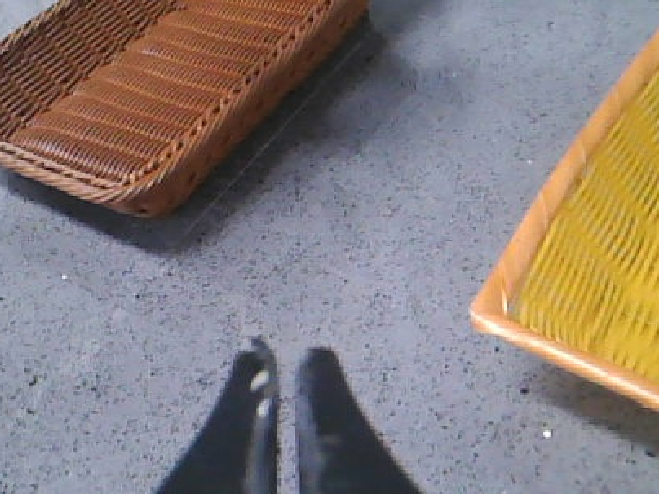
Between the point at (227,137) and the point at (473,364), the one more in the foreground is the point at (473,364).
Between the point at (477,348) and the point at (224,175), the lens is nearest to the point at (477,348).
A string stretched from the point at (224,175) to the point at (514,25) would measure 25.4 cm.
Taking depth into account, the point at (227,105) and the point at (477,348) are 21.4 cm apart.
